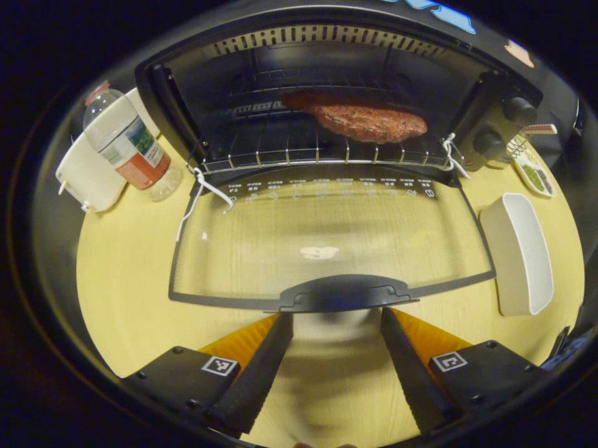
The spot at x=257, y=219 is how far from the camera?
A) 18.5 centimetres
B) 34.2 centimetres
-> A
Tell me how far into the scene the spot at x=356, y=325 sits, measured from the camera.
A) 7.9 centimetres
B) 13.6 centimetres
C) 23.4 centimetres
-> B
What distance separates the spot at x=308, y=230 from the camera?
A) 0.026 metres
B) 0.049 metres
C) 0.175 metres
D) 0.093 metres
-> C
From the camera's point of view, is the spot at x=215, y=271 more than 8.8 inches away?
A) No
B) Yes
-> A
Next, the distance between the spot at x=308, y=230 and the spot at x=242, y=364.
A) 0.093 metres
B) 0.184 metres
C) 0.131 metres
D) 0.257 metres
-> C
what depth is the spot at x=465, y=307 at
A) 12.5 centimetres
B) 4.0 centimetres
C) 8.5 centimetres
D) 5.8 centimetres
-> A
